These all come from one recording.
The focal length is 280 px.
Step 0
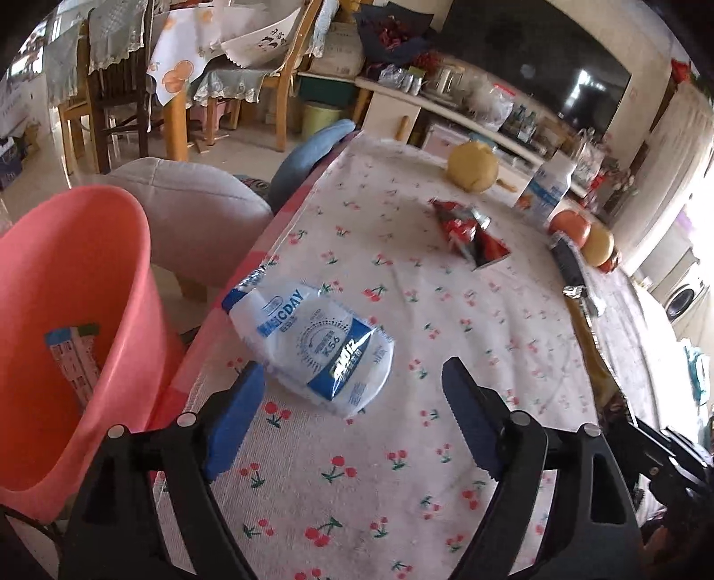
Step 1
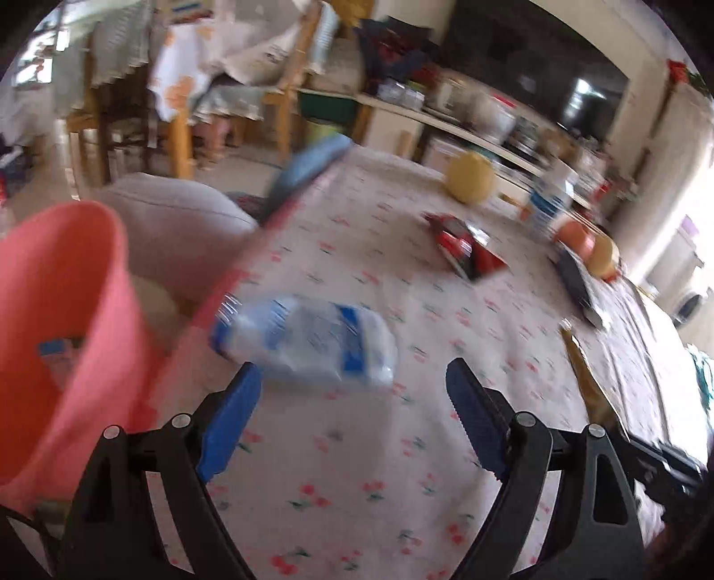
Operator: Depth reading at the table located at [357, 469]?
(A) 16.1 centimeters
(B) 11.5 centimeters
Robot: B
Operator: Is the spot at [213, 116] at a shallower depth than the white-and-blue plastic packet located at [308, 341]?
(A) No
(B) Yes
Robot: A
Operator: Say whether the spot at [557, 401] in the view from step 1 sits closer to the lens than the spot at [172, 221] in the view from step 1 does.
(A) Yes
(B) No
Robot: A
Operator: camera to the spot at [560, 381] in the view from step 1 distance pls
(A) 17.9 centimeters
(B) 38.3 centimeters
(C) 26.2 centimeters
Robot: A
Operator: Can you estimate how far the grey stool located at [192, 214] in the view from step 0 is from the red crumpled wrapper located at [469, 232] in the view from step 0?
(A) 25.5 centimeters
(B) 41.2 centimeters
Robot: A
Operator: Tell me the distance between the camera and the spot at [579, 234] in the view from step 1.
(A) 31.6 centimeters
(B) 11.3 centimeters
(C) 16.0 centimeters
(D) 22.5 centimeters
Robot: A
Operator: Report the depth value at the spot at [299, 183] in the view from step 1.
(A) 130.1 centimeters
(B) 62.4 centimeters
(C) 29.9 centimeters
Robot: C
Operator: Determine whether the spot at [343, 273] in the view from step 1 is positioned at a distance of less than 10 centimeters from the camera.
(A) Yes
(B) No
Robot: B
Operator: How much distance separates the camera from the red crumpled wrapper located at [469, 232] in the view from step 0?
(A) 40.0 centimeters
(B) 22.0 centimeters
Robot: B
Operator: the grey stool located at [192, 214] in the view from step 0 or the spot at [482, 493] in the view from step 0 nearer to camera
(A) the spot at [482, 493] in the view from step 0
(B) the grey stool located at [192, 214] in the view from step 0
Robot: A
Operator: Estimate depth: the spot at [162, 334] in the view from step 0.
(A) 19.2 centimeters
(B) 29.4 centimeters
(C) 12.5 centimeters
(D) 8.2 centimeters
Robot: C
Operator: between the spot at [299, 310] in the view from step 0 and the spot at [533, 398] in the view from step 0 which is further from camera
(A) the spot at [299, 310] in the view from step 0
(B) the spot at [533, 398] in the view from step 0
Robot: B
